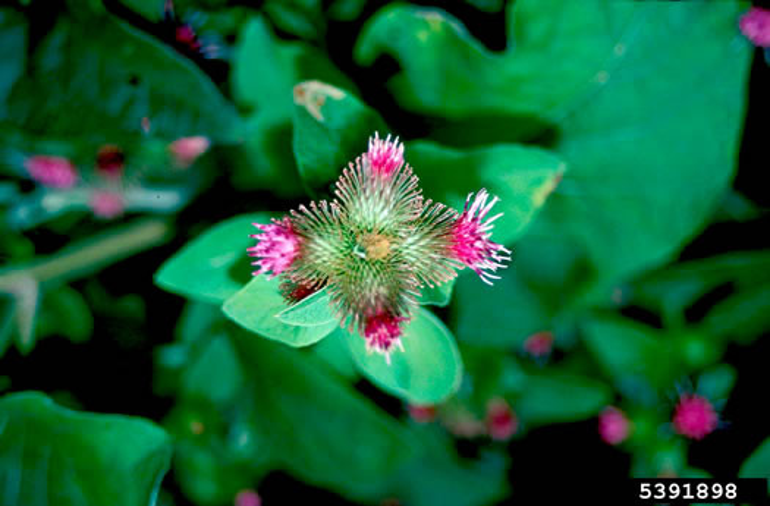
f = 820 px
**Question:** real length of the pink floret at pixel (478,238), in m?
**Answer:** 0.017 m.

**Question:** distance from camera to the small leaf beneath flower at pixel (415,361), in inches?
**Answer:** 6.9 in.

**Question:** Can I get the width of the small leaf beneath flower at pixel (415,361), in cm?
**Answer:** 2.0 cm.

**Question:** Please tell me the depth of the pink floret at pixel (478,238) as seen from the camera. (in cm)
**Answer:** 15.5 cm.

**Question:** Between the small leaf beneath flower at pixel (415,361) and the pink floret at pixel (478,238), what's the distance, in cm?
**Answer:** 3.4 cm.

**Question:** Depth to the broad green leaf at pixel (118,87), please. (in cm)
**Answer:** 19.4 cm.

